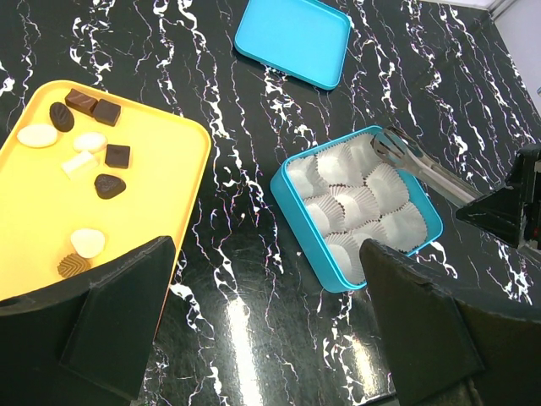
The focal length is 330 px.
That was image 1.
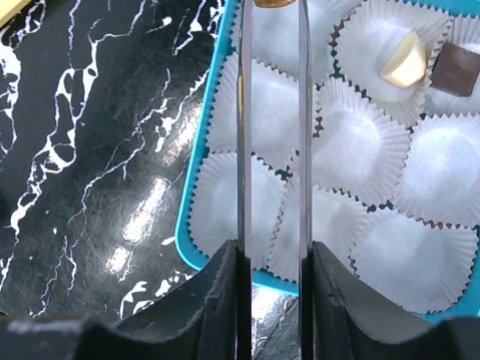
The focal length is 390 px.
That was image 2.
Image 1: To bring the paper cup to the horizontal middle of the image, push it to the left.
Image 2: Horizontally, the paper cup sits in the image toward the right.
